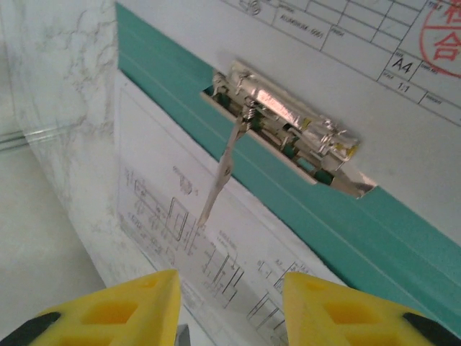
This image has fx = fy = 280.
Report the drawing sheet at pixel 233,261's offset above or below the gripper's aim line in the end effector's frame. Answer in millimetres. It's 78 millimetres down in the gripper's frame.
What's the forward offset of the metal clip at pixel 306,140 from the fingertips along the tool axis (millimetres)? 56 millimetres or so.
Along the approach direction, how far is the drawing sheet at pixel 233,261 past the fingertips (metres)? About 0.099 metres along the axis.
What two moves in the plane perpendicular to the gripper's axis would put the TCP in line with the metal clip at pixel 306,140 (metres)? You'd move 0.034 metres right and 0.032 metres up.
